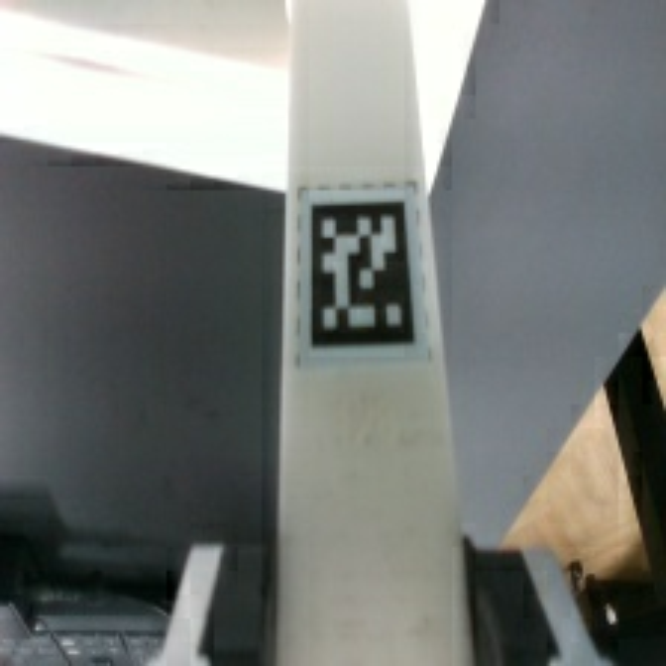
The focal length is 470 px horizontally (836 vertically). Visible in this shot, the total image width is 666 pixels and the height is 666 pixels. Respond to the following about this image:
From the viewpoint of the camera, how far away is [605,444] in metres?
2.165

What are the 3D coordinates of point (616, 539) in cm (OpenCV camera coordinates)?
(160.9, 68.8, 271.6)

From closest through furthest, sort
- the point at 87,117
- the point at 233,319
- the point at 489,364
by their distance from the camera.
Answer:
the point at 87,117, the point at 233,319, the point at 489,364

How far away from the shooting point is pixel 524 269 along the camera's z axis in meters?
0.252

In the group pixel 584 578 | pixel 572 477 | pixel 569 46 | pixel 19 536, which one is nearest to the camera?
pixel 569 46

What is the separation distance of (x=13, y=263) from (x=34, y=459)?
0.122 metres

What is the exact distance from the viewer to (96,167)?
20.9 cm

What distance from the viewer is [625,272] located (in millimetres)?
257

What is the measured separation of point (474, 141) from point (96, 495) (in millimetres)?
302

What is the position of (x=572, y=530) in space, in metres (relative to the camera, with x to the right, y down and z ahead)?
(1.300, 0.634, 2.614)

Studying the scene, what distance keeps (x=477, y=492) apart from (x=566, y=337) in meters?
0.120

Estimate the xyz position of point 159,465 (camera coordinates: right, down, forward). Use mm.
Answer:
(-127, 55, 334)

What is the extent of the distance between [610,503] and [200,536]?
263.2 centimetres

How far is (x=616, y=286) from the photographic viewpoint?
262 mm

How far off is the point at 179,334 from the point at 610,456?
2422 mm

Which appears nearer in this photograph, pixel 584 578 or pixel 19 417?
pixel 19 417

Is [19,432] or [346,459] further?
[19,432]

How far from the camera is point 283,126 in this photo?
0.162m

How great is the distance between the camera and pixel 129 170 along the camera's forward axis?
0.210 m

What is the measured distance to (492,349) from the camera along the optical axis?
0.285 meters

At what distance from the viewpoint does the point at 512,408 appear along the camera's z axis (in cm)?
31.9

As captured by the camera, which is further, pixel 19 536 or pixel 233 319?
pixel 19 536

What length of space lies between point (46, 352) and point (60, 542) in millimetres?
161
